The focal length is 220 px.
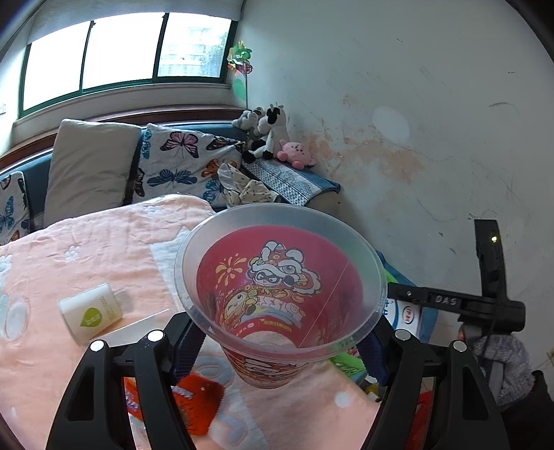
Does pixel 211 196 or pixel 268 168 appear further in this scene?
pixel 268 168

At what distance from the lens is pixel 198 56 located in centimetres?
145.1

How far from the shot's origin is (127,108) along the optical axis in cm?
123.7

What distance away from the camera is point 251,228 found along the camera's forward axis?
117 millimetres

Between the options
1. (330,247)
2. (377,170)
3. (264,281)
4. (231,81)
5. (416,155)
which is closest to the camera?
(330,247)

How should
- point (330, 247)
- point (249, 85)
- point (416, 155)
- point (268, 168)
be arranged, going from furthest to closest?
point (249, 85) → point (268, 168) → point (416, 155) → point (330, 247)

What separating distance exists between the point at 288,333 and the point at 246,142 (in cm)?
132.7

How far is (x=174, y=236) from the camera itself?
39.2cm

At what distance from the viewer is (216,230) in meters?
0.11

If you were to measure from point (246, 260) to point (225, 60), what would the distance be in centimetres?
223.5

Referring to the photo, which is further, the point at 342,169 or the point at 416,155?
the point at 342,169

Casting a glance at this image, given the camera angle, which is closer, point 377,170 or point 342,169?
point 377,170

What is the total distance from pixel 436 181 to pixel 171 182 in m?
1.21

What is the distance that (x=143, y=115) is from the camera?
44.15 inches

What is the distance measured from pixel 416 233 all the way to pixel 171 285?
93.0cm

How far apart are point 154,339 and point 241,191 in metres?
1.06

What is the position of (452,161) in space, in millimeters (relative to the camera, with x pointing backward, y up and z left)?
(-620, 258, -684)

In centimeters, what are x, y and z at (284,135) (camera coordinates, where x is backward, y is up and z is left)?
(-122.6, 53.6, -4.7)

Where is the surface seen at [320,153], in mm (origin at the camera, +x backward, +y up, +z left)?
(-1154, 400, -242)

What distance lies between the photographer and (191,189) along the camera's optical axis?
101.8cm

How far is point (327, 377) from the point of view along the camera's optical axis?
221 millimetres

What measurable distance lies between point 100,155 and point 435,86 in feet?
4.93

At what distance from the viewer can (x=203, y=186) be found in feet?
3.43
